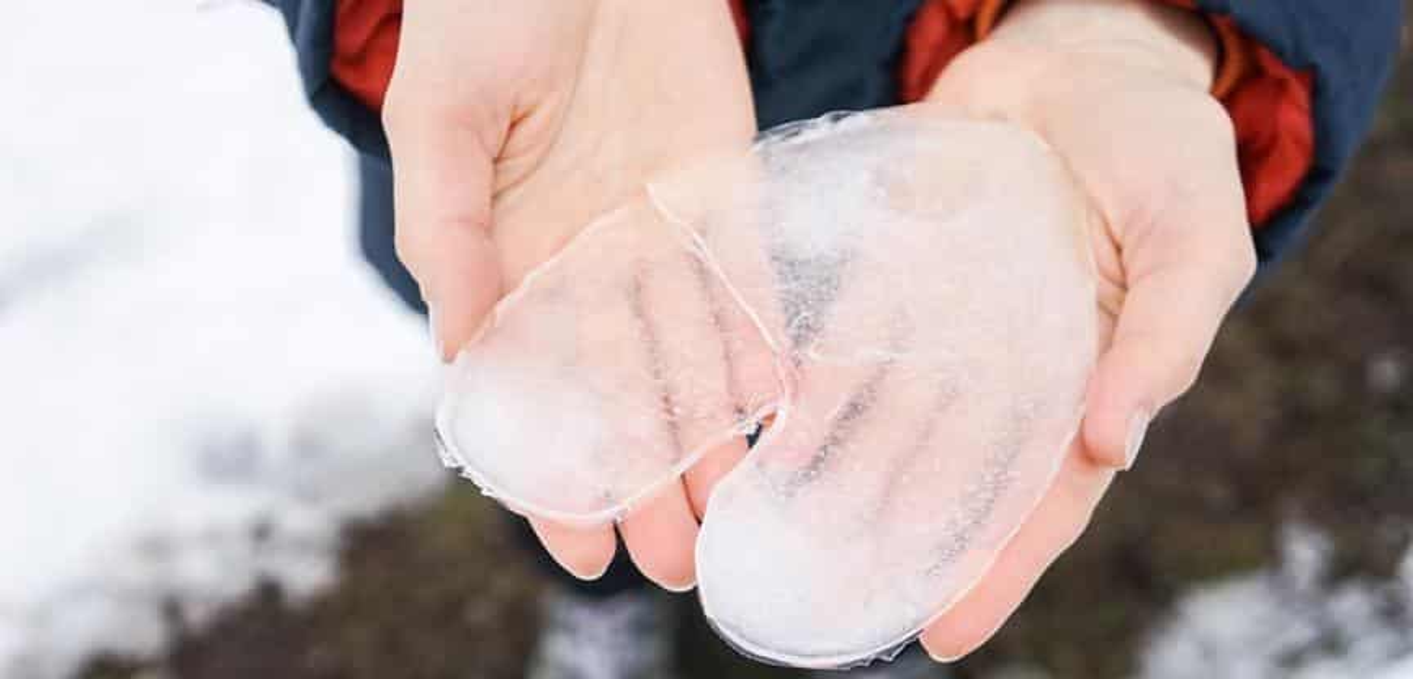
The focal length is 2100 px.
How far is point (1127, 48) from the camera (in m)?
0.562
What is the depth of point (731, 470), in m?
0.504
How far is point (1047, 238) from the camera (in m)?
0.526
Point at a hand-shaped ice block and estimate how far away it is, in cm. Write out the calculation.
Pixel: (816, 339)
Endpoints: (453, 462), (1091, 295)
Size in pixels = sqrt((1091 - 453)^2 + (462 - 295)^2) = 659 px
Real size: about 16.0 cm
Depth = focal length * real size / size in pixels = 2100 * 16.0 / 659 = 51.0 cm
